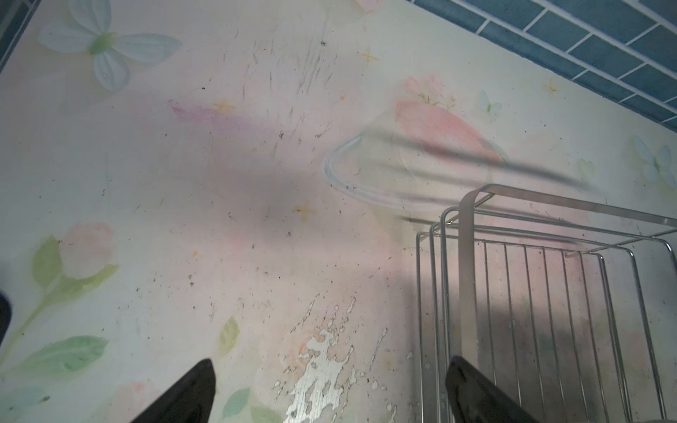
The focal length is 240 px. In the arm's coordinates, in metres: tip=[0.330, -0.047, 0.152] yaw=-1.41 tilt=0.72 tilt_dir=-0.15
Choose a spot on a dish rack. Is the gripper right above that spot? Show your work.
Dish rack: at (546, 295)
Spot straight below the gripper: (289, 320)
Error right in the picture ~ 0.339 m
Error up in the picture ~ 0.016 m
Picture right, in the arm's axes = (cos(yaw), sin(yaw)) = (cos(-1.41), sin(-1.41)) = (0.160, -0.987)
Picture up, in the arm's axes = (-sin(yaw), cos(yaw)) = (0.987, 0.160)
Move = error right * picture right + error up * picture up = 0.339 * (0.160, -0.987) + 0.016 * (0.987, 0.160) = (0.070, -0.332) m
New position = tip + move = (0.330, -0.047) + (0.070, -0.332) = (0.400, -0.379) m
Length of the move = sqrt(0.070**2 + (-0.332)**2) = 0.339 m
Lined up (within 0.02 m)? 0.339 >= 0.02, so no
